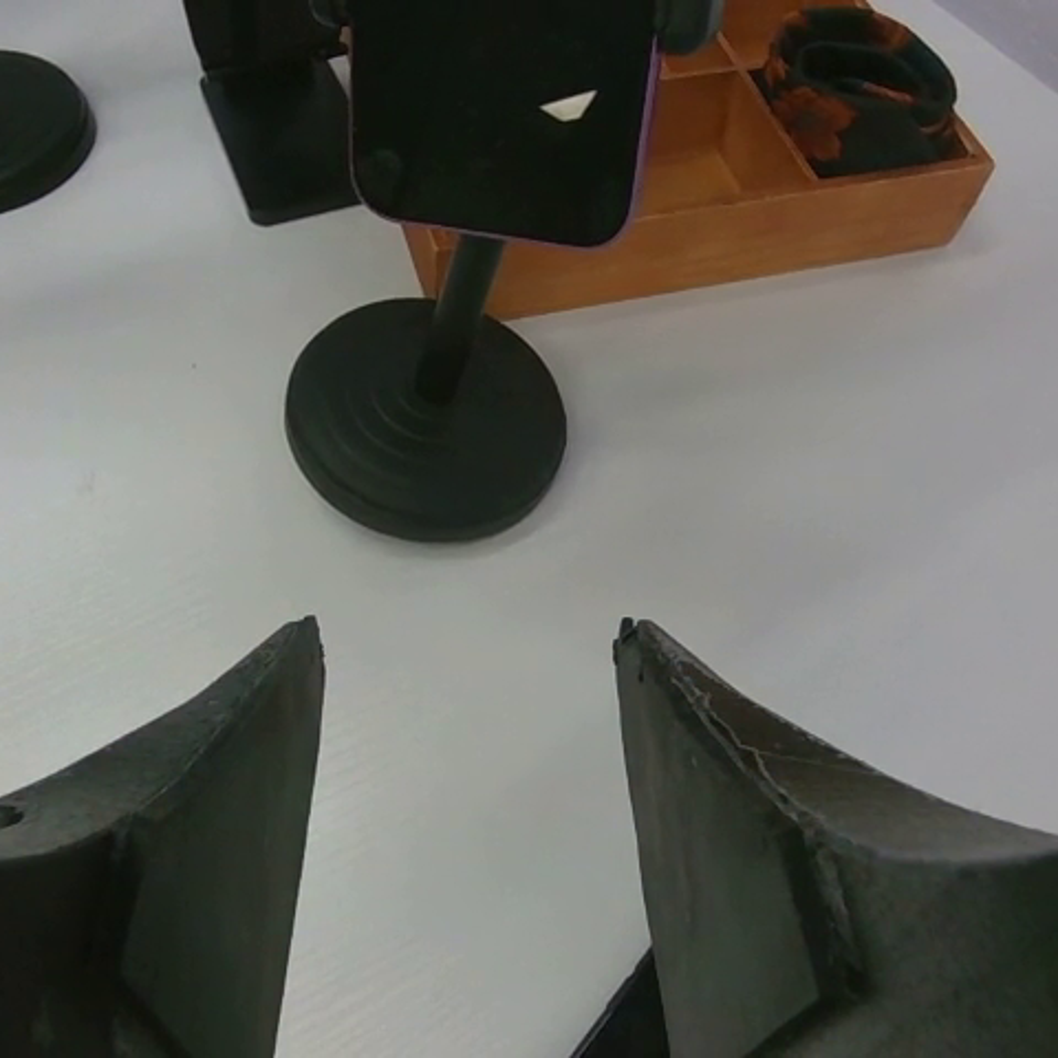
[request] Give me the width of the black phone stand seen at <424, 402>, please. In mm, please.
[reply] Approximately 109 mm.
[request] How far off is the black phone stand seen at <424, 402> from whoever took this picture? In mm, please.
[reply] I'd estimate 376 mm.
